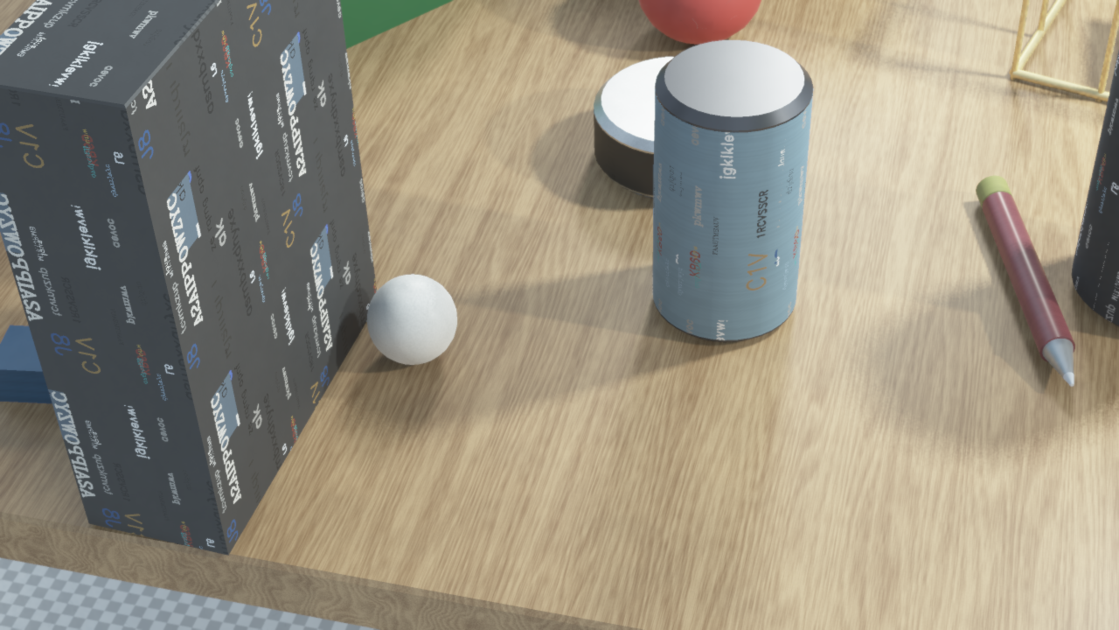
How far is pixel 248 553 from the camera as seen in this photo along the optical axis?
68.9cm

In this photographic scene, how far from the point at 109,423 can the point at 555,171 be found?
30.2 centimetres

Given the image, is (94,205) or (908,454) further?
(908,454)

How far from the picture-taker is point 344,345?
77.0 centimetres

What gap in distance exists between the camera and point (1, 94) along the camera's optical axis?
561 millimetres

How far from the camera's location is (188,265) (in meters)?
0.610

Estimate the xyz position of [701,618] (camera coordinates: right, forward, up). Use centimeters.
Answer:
(5.4, 65.8, -11.6)

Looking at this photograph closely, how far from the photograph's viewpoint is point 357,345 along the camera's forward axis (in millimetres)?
782

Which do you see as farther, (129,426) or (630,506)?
(630,506)

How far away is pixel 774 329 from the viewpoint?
776 mm

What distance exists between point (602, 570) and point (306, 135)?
8.22 inches

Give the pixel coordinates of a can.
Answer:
[729,188]

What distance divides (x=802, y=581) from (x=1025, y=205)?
271 mm

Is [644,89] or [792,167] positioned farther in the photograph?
[644,89]

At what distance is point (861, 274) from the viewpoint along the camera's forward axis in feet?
2.658

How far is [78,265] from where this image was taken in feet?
1.980

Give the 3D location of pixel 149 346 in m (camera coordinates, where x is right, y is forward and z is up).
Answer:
(-0.147, 0.620, -0.011)

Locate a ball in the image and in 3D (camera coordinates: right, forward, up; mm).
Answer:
(412, 319), at (-64, 744, -2)
